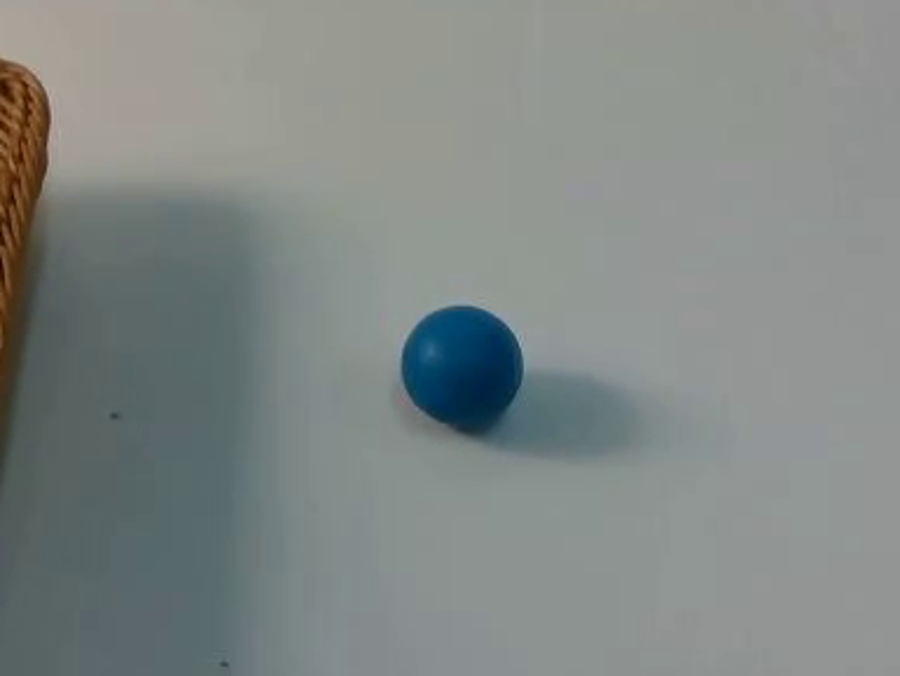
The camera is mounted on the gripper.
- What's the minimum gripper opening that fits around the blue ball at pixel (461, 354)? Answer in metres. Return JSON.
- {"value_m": 0.042}
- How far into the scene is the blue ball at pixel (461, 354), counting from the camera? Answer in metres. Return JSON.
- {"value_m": 0.500}
